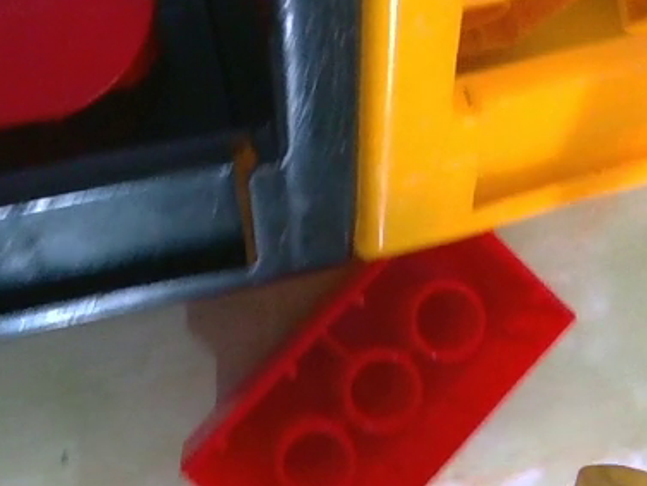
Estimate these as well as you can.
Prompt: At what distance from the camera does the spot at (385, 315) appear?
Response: 11.8 centimetres

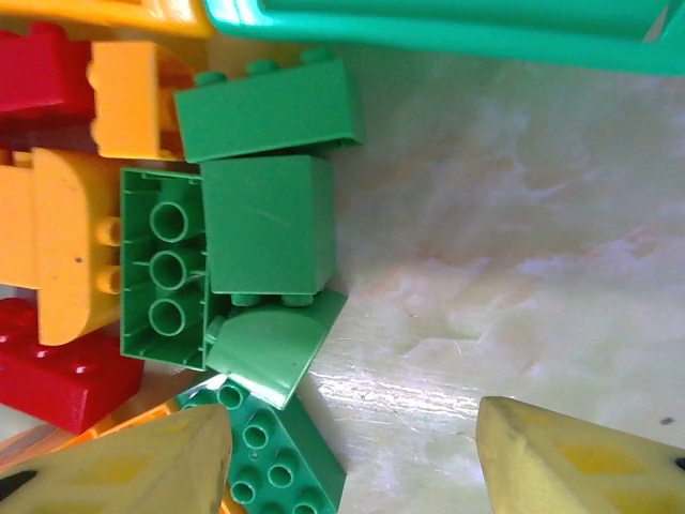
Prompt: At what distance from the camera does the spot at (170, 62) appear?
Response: 11.8 centimetres

